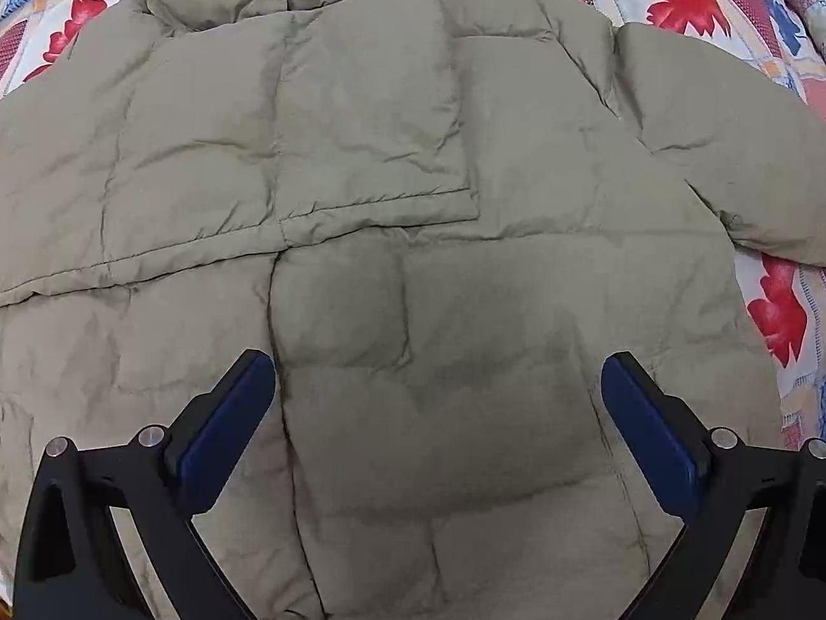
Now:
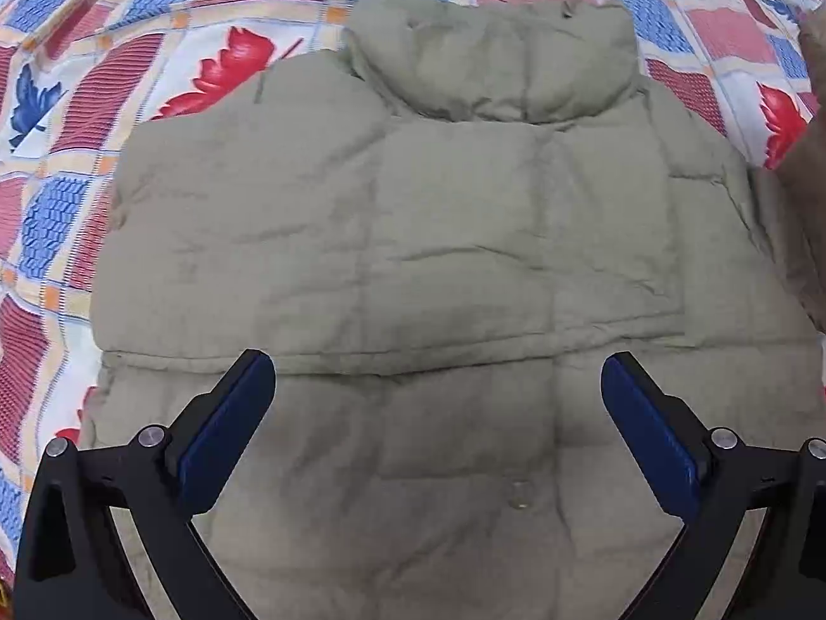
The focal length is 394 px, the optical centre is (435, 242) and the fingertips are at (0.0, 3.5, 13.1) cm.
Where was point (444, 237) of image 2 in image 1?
[175, 138]
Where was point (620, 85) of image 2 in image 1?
out of view
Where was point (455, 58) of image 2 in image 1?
out of view
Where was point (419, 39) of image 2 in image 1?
out of view
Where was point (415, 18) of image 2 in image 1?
out of view
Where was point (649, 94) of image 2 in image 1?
out of view
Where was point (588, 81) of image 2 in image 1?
out of view
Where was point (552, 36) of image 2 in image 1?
out of view
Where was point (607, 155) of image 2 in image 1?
[375, 22]
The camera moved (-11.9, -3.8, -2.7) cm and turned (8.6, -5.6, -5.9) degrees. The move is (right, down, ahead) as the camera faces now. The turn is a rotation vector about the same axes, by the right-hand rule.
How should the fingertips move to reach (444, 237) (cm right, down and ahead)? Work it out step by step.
Same point in image 1: (175, 138)
Lens distortion: too large to triangulate
Depth by eye ≈ 21.2 cm
Right of the camera = (x − centre x) × depth ÷ focal length = (444 − 435) × 21.2 ÷ 394 = 0.5 cm
Down from the camera = (y − centre y) × depth ÷ focal length = (237 − 242) × 21.2 ÷ 394 = -0.3 cm
Offset = (right, down, depth) − fingertips = (0.5, -0.3, 21.2) − (0.0, 3.5, 13.1) = (0.5, -3.8, 8.1) cm
Would the fingertips close on that exact spot? no
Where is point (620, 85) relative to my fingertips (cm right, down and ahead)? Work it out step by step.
Same point in image 1: out of view, so can't triangulate
Depth by eye ≈ 25.5 cm
Right of the camera ≈ 13.9 cm
Down from the camera ≈ -11.7 cm
Offset = (right, down, depth) − fingertips = (13.9, -11.7, 25.5) − (0.0, 3.5, 13.1) = (13.9, -15.2, 12.4) cm
Would the fingertips close on that exact spot? no
